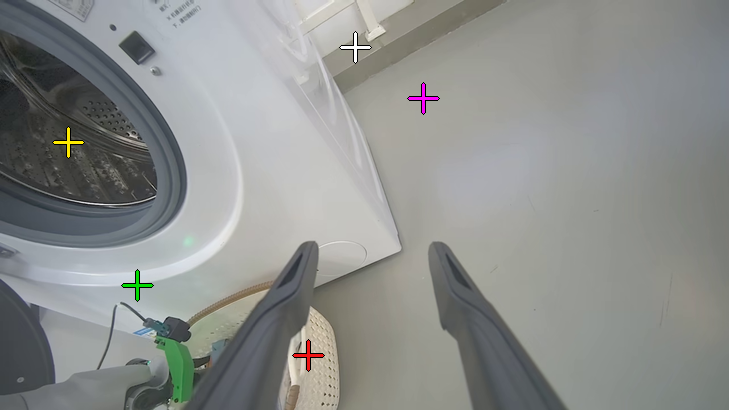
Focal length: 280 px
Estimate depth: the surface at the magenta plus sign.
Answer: 29.6 inches.
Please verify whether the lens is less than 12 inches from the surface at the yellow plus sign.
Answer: No.
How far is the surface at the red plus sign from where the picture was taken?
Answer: 13.3 inches.
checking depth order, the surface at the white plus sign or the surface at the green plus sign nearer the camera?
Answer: The surface at the green plus sign.
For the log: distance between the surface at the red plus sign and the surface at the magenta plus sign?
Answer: 26.3 inches.
